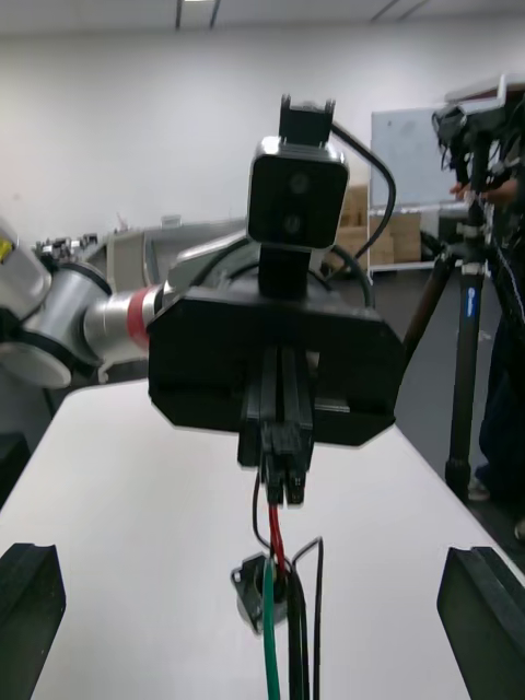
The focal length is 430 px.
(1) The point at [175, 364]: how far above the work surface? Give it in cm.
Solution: 38.7 centimetres
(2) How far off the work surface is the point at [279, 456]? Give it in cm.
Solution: 38.7 centimetres
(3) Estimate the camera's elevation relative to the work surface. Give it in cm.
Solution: 46.3 centimetres
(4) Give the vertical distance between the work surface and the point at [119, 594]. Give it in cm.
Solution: 0.0 centimetres
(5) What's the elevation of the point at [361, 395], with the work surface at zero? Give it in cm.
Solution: 36.6 centimetres
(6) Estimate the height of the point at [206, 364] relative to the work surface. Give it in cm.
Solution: 38.6 centimetres
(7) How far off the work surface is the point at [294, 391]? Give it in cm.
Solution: 39.1 centimetres
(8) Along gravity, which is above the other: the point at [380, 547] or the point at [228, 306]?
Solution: The point at [228, 306]
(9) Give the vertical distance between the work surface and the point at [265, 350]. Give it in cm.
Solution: 39.2 centimetres
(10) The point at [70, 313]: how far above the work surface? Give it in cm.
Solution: 35.7 centimetres
